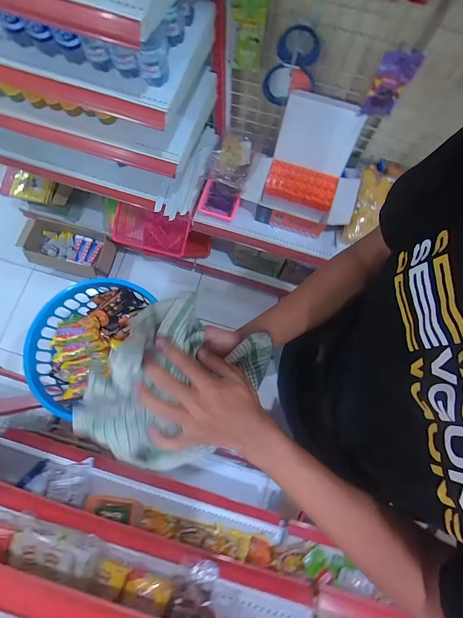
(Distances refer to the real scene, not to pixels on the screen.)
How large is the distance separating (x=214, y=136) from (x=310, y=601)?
52.35 inches

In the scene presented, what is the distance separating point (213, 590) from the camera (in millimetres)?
565

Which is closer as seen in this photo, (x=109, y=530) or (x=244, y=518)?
(x=109, y=530)

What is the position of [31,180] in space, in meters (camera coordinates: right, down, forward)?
(-0.845, -0.544, 1.280)

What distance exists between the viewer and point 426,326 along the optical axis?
0.25 metres

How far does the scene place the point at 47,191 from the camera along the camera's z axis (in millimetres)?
1316

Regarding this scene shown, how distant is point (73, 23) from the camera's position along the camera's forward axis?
51.2cm

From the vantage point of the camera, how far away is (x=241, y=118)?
43.52 inches

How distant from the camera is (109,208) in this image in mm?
1371

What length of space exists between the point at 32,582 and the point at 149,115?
854 millimetres

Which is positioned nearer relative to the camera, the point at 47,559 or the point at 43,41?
the point at 47,559

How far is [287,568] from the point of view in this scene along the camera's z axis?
0.81 m

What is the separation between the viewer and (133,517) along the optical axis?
32.97 inches

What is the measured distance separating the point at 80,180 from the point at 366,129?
1.01m

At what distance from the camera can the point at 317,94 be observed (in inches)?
35.47

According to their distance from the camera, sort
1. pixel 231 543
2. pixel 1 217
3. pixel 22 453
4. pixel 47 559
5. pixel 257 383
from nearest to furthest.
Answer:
pixel 257 383
pixel 47 559
pixel 231 543
pixel 22 453
pixel 1 217

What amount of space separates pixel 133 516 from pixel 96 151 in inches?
40.58

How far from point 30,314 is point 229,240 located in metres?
1.07

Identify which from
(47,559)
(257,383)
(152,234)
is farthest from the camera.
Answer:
(152,234)

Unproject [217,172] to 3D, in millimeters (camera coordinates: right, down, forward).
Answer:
(-48, -478, 1062)

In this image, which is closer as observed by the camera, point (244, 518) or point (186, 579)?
point (186, 579)

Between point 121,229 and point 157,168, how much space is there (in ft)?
1.72

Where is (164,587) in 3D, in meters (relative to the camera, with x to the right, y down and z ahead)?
(-0.122, 0.503, 0.547)
